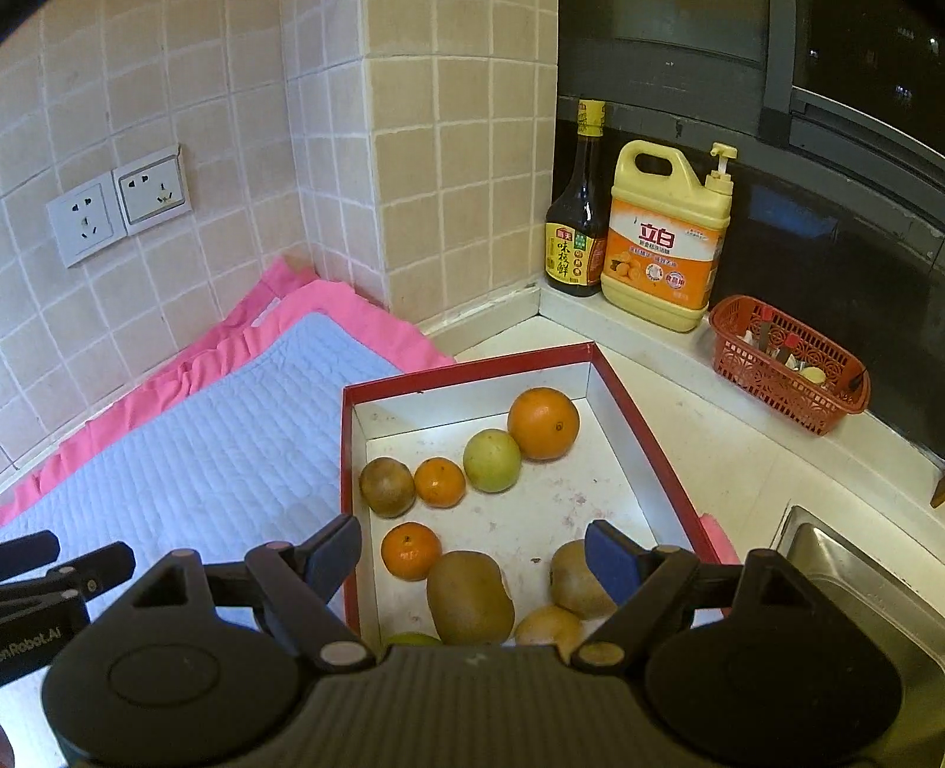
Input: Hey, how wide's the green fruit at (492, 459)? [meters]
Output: 0.045 m
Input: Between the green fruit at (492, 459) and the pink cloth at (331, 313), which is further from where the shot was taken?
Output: the pink cloth
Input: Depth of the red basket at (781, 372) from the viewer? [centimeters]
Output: 36.6 cm
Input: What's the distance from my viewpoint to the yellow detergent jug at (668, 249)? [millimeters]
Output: 448 mm
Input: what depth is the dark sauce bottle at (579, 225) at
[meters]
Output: 0.505 m
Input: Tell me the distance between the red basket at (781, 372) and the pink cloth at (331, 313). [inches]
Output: 19.1 in
